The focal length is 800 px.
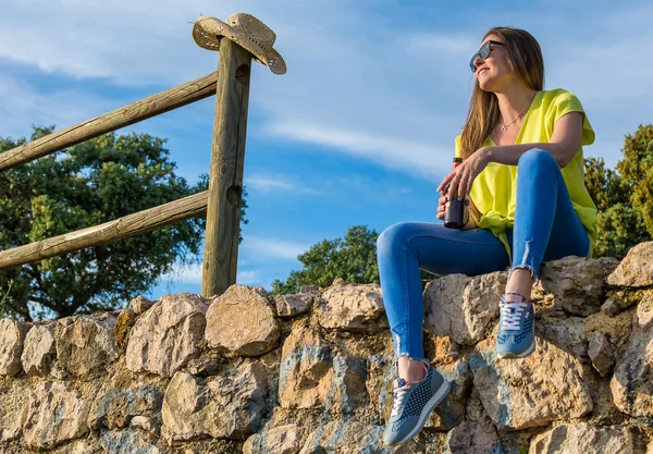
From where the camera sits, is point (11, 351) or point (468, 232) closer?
point (468, 232)

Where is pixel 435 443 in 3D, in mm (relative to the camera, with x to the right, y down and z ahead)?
(319, 632, 2348)

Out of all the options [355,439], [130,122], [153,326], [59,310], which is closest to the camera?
[355,439]

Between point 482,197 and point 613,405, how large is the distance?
78cm

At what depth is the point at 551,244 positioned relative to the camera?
2.40 metres

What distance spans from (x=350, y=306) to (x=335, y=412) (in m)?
0.33

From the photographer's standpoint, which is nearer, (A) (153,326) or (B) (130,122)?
(A) (153,326)

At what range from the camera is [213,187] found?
335 centimetres

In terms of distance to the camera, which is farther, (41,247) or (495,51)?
(41,247)

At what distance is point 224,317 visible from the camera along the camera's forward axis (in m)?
2.86

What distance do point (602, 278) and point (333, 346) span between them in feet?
2.85

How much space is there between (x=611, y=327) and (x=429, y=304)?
20.9 inches

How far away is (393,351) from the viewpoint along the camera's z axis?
8.16 feet

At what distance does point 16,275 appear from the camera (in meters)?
13.5

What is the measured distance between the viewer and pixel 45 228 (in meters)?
13.2

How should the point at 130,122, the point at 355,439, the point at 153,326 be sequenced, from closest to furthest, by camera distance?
the point at 355,439 < the point at 153,326 < the point at 130,122

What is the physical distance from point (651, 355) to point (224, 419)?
139cm

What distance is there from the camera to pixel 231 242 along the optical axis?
3.33 meters

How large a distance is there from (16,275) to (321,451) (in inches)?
481

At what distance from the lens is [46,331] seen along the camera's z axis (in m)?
3.47

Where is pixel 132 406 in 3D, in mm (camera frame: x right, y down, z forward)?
(-738, 682, 3055)

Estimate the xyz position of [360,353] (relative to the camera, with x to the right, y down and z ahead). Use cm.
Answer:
(11, 40, 256)

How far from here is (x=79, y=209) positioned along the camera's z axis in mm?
13562
